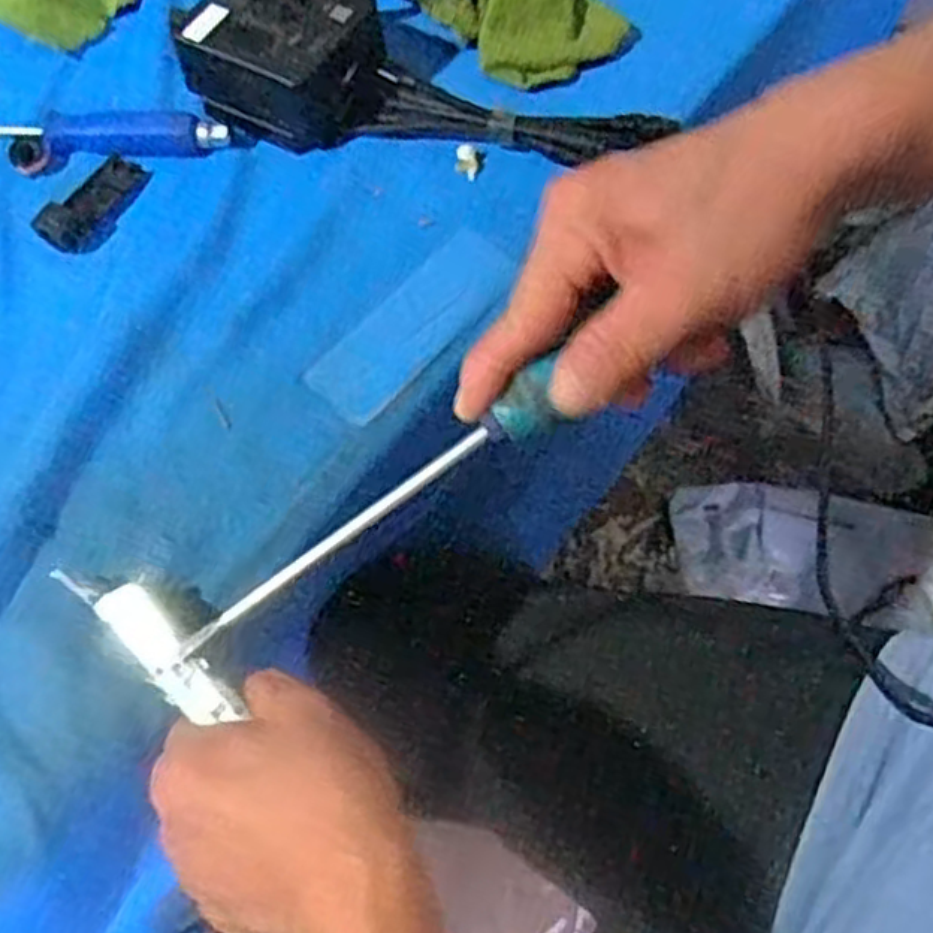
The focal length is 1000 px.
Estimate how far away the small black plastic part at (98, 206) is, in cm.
48.3
